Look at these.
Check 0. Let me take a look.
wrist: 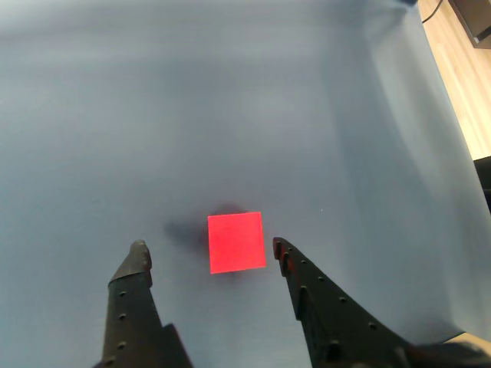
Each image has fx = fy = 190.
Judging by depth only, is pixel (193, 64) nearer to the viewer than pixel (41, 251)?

no

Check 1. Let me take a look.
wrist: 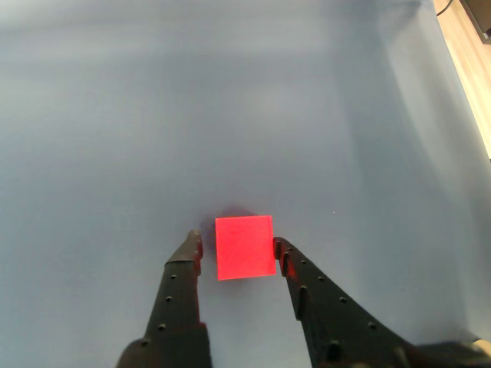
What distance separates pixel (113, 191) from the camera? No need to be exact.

0.15 m

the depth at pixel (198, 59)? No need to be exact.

0.17 m

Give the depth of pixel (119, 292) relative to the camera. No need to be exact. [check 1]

0.14 m

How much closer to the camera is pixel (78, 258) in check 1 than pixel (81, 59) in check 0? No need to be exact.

0.03 m

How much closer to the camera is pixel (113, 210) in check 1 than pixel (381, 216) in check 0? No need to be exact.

0.04 m

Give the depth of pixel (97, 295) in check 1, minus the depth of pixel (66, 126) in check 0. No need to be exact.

-0.02 m

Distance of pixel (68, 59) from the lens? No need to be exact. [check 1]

0.15 m

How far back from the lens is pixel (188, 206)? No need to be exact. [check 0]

0.16 m

